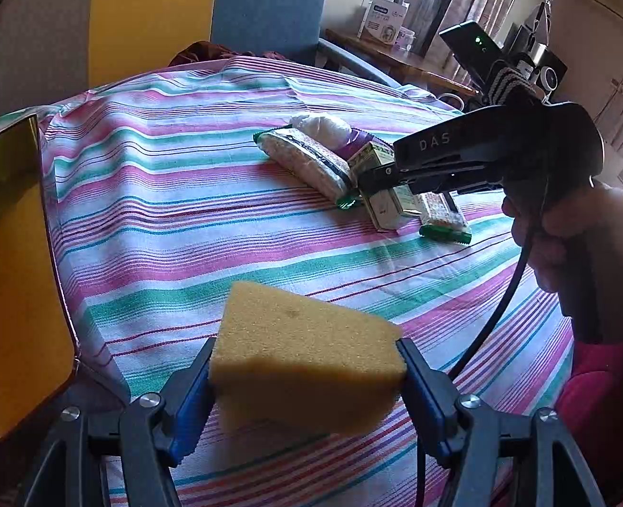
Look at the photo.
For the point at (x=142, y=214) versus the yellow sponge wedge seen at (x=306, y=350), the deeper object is the point at (x=142, y=214).
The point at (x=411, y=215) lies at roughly 0.22 m from the camera.
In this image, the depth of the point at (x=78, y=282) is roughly 0.14 m.
